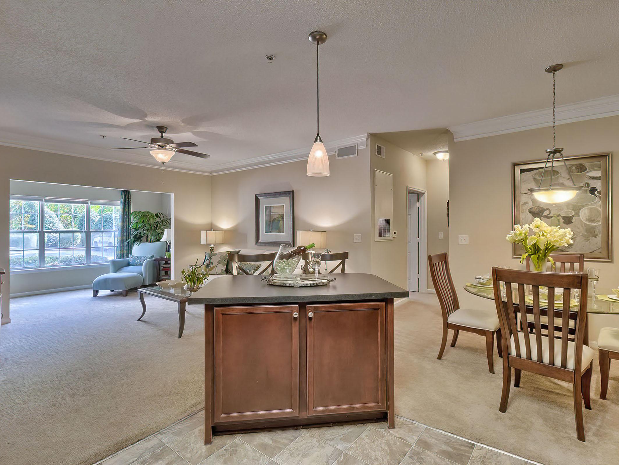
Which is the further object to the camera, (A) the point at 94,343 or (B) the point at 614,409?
(A) the point at 94,343

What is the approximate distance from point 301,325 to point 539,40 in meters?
2.57

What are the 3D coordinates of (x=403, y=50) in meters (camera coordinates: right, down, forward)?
(0.71, -1.36, 2.40)

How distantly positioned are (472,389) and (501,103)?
2864 mm

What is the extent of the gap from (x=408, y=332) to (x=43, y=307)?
5617 mm

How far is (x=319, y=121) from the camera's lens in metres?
3.90

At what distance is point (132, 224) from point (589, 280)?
8131mm

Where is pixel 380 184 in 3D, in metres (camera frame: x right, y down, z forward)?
(1.05, -0.71, 4.77)

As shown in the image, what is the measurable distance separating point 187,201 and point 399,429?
5855mm

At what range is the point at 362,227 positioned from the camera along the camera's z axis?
15.3ft

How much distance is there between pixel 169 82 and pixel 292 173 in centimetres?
281

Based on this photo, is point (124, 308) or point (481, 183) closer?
point (481, 183)

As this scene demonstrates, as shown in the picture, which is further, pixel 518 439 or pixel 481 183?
pixel 481 183

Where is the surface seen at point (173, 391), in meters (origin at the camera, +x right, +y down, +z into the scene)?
(-1.04, 1.22, 2.53)

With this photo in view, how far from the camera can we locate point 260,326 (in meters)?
1.89

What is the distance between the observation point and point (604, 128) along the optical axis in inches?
128

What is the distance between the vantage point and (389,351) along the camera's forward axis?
196cm

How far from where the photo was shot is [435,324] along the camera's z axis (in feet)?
13.6

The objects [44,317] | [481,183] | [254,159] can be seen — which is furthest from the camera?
[254,159]

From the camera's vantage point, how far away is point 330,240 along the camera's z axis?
199 inches

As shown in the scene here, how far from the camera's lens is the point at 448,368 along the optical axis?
2.84 meters

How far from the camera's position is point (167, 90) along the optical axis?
3.17m

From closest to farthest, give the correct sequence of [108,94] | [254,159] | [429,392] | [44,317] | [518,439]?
[518,439] → [429,392] → [108,94] → [44,317] → [254,159]
